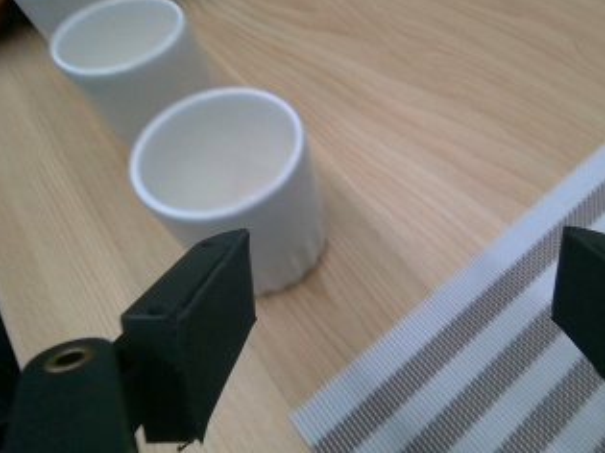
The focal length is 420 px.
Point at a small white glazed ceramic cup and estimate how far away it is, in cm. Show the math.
Position in the image: (219, 169)
Edge pixels: (168, 108), (318, 257)
Apparent size = √((318 − 168)² + (257 − 108)²) = 211 px
Real size ≈ 8.6 cm
Distance from the camera = focal length × real size / apparent size = 420 × 8.6 / 211 = 17.1 cm
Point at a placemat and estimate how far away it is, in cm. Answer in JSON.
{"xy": [475, 381], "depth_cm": 16.7}
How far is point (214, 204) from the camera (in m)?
0.182
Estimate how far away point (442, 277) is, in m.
0.192
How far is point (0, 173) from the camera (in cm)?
24.3
